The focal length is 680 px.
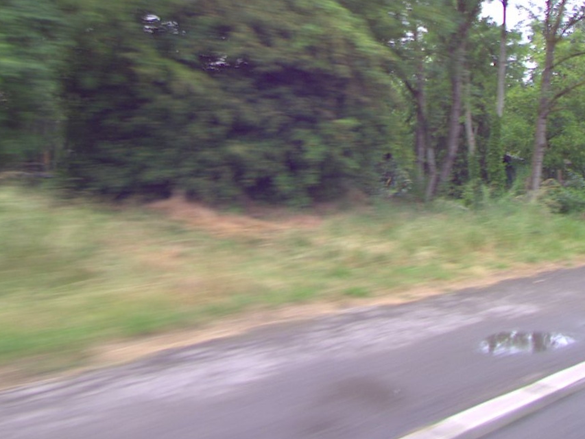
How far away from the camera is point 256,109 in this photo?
9.92m

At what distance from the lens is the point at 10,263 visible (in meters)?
5.91

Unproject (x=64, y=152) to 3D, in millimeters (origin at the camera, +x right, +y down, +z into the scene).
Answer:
(-3649, -1030, 10698)

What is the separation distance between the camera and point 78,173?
10098 millimetres

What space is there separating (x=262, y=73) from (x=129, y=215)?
3033 mm

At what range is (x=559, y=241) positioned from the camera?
32.7ft

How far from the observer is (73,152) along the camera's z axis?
1070cm

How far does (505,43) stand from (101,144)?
19584 millimetres

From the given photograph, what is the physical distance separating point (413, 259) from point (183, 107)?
3872 mm

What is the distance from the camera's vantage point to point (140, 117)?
32.5ft

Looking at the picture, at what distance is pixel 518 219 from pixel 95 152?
277 inches

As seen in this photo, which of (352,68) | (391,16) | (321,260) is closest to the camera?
(321,260)

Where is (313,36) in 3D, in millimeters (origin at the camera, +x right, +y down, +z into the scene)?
(294, -2565, 9782)

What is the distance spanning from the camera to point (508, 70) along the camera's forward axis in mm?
27550

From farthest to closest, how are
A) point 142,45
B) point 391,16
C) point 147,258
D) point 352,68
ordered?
point 391,16 > point 352,68 > point 142,45 > point 147,258

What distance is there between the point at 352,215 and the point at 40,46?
5.00 m

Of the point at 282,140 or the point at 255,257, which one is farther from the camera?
the point at 282,140

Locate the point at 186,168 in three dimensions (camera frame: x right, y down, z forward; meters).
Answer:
(-1.55, -0.72, 9.80)

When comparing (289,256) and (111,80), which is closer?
(289,256)

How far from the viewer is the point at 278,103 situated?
10334mm

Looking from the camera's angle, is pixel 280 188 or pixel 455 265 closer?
pixel 455 265

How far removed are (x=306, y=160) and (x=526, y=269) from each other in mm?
3845

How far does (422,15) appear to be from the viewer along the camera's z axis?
11.5m
